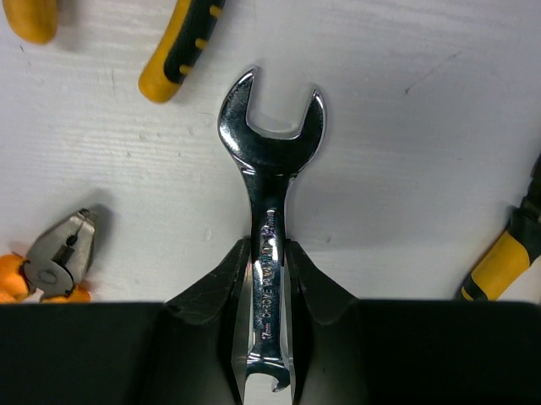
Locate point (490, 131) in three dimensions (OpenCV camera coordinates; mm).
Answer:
(82, -26, 120)

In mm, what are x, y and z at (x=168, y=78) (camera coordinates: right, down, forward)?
(-29, -36, 98)

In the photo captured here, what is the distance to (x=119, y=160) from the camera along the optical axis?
0.128 meters

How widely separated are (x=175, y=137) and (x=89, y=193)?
0.046 meters

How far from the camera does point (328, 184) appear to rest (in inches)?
5.21

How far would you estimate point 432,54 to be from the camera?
0.107 metres

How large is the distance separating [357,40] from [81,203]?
12.3 cm

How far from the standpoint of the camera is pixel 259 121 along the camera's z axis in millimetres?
119

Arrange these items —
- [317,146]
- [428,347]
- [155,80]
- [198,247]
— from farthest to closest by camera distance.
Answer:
[198,247], [317,146], [155,80], [428,347]

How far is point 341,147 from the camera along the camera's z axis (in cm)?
12.4

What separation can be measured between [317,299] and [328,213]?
64mm

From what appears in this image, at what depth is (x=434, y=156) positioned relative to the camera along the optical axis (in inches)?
4.95

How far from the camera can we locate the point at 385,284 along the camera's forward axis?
16.1 cm

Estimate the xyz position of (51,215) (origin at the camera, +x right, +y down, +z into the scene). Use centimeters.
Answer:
(-9.2, 0.6, 14.1)

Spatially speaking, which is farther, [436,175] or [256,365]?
[256,365]

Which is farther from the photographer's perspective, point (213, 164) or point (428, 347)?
point (213, 164)

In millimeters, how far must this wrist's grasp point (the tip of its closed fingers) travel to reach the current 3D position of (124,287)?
75

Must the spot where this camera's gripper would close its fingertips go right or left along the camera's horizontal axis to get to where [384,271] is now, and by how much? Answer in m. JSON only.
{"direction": "right", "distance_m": 0.055}

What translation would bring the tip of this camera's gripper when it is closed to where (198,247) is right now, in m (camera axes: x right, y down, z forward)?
(-0.031, 0.000, 0.001)

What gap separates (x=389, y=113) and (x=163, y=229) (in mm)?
102

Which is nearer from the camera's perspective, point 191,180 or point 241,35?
point 241,35

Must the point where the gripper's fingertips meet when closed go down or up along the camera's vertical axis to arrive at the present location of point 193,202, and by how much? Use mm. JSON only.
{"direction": "up", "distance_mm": 20}

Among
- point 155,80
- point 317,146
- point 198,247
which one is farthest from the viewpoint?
point 198,247

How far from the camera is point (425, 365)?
0.097 feet

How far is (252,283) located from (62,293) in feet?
0.288

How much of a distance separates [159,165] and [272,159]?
44 mm

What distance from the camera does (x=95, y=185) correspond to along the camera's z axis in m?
0.134
